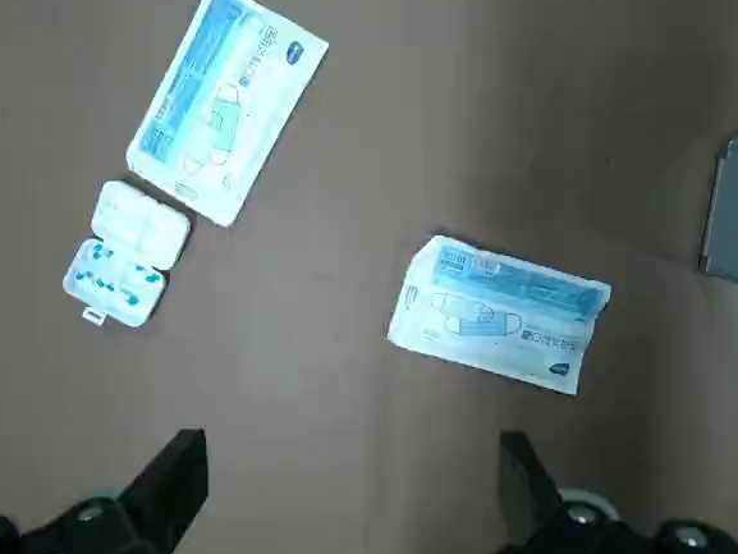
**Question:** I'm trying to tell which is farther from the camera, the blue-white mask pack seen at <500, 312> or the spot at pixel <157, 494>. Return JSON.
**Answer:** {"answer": "blue-white mask pack seen at <500, 312>"}

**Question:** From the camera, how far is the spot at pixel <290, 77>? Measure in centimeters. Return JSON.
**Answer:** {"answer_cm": 57.3}

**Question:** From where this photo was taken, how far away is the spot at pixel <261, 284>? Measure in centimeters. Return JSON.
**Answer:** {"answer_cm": 62.1}

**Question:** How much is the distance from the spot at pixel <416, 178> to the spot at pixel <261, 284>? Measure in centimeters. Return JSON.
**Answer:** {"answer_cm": 23.0}

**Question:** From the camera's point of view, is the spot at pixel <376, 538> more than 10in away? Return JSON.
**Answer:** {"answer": true}

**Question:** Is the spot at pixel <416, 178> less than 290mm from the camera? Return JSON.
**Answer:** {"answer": false}

